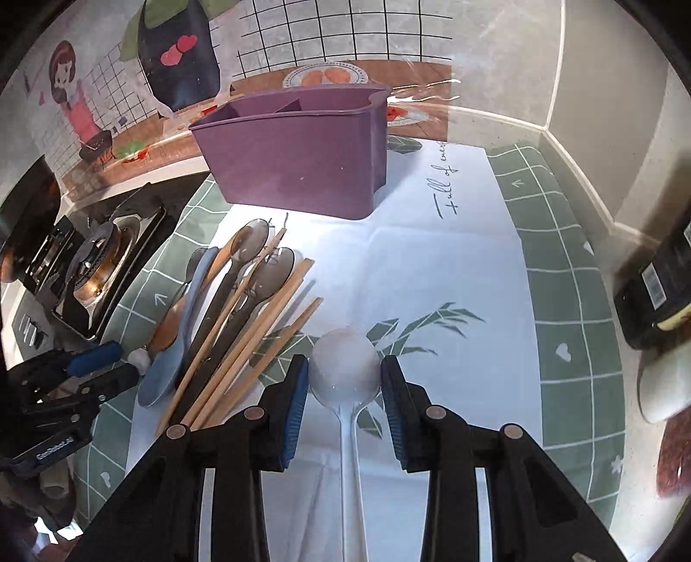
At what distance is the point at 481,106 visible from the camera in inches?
9.85

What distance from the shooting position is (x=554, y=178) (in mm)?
215

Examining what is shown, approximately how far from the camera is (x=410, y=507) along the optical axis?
11.0cm

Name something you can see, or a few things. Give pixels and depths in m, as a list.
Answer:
- white plastic spoon [346,368]: 0.114 m
- purple divided caddy [294,160]: 0.197 m
- white cloth [432,281]: 0.192 m

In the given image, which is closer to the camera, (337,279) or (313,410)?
(313,410)

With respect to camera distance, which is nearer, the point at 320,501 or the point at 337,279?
the point at 320,501

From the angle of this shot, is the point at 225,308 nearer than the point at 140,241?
Yes

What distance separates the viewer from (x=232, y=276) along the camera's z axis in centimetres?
21.2

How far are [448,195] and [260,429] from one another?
0.846 feet

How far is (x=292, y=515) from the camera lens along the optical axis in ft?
0.372

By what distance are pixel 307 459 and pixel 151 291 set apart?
0.205m

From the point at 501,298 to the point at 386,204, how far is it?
13.6 cm

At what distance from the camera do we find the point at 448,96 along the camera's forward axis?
0.823 feet

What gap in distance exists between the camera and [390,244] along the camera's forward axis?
21.5cm

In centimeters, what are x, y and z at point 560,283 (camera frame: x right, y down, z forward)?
(18.0, -0.8, 16.7)

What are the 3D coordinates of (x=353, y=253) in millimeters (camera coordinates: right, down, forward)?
(8, -32, 214)

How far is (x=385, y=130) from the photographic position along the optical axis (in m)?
0.205

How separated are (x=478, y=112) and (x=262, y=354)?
37.3 centimetres
